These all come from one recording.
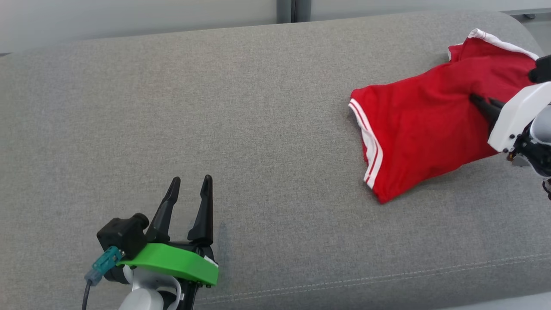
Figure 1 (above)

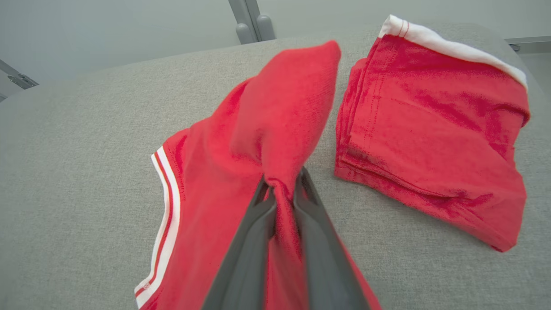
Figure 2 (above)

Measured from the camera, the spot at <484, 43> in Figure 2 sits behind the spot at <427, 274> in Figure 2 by 9.3 centimeters.
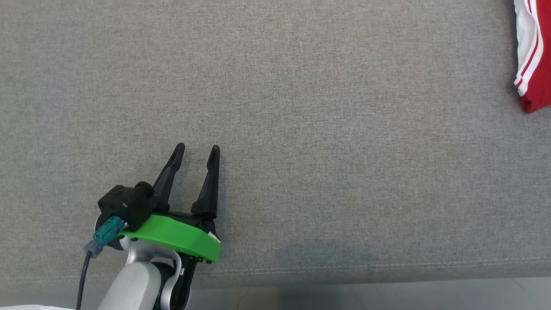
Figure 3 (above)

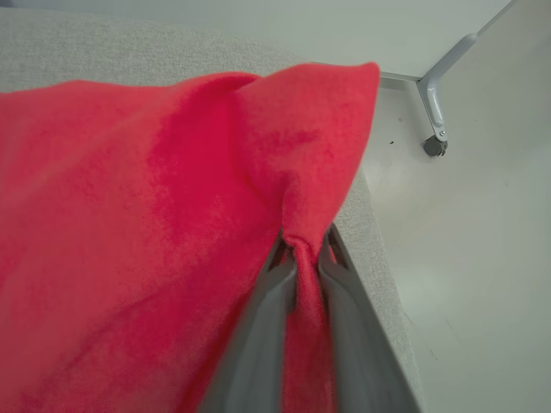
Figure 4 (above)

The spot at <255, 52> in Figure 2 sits 33.7 centimeters from the camera.
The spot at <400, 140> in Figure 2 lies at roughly 17.9 centimeters from the camera.
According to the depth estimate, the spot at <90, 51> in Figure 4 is 18.6 centimeters from the camera.
